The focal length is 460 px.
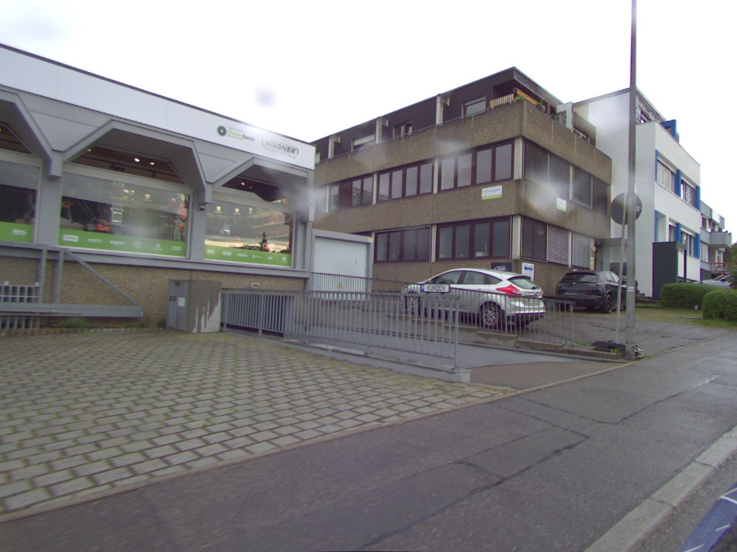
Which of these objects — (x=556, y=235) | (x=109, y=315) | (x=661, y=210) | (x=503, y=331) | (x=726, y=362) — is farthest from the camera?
(x=661, y=210)

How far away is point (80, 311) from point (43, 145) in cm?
372

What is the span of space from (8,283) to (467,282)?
11.0 meters

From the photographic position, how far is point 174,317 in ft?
37.8

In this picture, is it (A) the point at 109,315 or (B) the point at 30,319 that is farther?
(A) the point at 109,315

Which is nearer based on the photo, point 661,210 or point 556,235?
point 556,235

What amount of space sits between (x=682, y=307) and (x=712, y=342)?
438 inches

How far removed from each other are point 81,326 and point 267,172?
651cm

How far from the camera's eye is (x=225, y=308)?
11.7 metres

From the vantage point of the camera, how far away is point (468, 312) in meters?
12.1

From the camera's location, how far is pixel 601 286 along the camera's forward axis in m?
17.2

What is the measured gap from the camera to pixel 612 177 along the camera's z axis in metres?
25.8

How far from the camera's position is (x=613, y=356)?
8448mm

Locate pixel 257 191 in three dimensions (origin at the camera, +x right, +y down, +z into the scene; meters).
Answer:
(-4.40, -3.23, 18.07)

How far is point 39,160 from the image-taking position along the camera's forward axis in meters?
10.9

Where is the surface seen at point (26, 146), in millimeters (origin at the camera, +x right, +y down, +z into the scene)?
(-8022, -2934, 10695)

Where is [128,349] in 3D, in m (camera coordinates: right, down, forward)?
(-4.38, 1.30, 8.36)

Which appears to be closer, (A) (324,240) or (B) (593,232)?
(A) (324,240)

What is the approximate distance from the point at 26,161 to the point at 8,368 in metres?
6.24

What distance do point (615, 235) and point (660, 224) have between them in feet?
14.6

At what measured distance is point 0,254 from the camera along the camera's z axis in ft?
33.4

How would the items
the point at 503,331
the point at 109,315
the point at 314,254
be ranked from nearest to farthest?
1. the point at 503,331
2. the point at 109,315
3. the point at 314,254

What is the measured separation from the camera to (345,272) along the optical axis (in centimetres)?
1705
